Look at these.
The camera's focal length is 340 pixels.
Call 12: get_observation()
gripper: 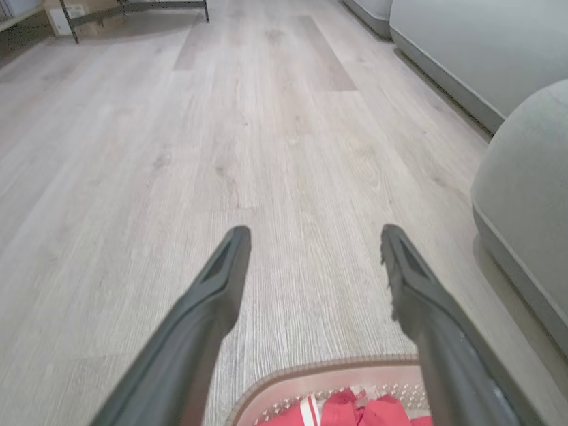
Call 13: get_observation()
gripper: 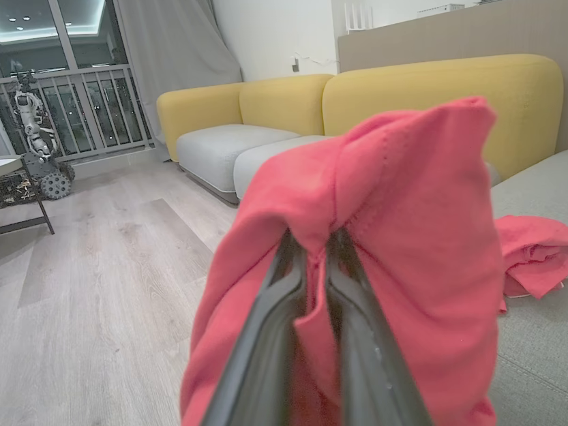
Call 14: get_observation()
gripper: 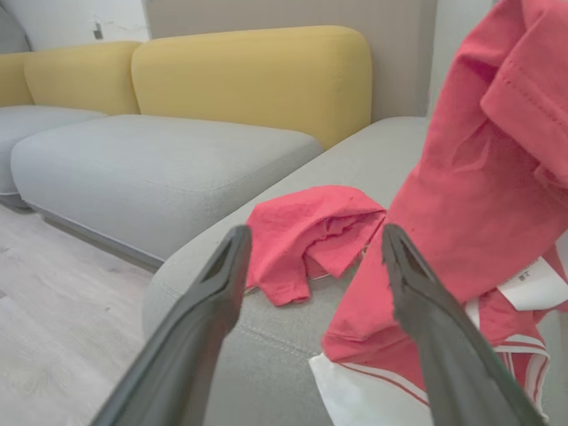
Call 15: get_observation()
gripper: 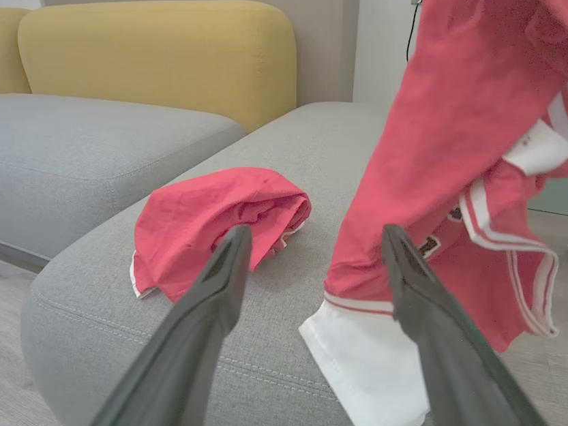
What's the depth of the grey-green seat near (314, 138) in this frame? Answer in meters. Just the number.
0.825
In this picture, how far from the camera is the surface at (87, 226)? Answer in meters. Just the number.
0.744
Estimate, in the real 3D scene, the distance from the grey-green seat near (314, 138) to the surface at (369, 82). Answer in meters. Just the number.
0.707
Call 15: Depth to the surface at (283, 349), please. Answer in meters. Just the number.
0.338
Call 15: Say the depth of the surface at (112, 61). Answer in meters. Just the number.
1.263
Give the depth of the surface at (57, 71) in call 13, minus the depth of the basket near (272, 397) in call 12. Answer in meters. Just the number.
2.802
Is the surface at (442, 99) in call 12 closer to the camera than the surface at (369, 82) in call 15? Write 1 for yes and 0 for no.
1
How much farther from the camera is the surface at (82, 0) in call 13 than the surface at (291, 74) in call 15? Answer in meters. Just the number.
1.952
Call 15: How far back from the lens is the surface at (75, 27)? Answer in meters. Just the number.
1.279
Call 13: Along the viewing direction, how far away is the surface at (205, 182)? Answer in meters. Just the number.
2.187
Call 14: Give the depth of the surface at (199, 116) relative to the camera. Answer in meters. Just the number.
1.521
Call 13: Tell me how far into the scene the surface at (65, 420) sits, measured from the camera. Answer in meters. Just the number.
0.858
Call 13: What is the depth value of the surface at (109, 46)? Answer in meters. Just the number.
3.330
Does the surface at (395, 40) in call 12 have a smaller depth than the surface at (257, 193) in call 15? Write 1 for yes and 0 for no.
0
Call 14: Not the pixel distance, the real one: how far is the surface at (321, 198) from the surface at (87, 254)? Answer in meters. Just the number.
1.111
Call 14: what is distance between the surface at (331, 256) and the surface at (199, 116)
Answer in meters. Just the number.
1.302
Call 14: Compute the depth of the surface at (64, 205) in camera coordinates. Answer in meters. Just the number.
1.220
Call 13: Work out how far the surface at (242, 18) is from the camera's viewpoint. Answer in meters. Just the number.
3.064
